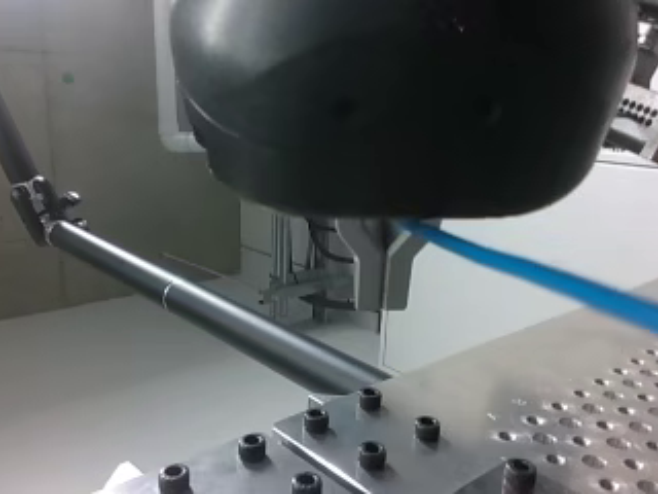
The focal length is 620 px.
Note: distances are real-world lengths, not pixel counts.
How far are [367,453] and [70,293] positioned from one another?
7.523ft

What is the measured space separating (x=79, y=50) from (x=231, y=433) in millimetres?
1400

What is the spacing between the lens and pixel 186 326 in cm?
219.3

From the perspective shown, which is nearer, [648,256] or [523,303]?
[648,256]

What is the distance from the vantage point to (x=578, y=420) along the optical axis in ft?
0.831

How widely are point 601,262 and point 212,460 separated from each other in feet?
4.172

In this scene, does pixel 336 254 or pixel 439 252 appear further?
pixel 336 254

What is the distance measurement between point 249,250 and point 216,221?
193 mm

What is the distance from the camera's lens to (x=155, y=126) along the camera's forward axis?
2381 mm

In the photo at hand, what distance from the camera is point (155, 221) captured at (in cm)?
246.4

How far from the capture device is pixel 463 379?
0.939ft

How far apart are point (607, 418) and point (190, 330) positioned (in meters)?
2.000

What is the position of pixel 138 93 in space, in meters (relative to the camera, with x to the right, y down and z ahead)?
(-0.692, -0.557, 2.310)

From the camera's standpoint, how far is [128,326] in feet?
7.118

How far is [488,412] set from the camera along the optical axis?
256 millimetres

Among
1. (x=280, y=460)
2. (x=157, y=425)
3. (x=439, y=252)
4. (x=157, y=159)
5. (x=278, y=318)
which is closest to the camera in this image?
(x=280, y=460)

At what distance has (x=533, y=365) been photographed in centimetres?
30.6

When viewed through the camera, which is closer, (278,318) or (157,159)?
(278,318)

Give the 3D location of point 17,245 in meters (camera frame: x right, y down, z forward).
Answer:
(-1.051, -0.003, 2.132)

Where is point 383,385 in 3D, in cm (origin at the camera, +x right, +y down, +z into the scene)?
(2.4, 6.2, 27.6)

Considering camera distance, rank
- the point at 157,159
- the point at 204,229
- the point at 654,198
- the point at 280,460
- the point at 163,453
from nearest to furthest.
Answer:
the point at 280,460, the point at 654,198, the point at 163,453, the point at 157,159, the point at 204,229

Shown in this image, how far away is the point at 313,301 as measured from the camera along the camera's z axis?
218.8 centimetres

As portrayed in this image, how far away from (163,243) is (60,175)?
48.5 centimetres
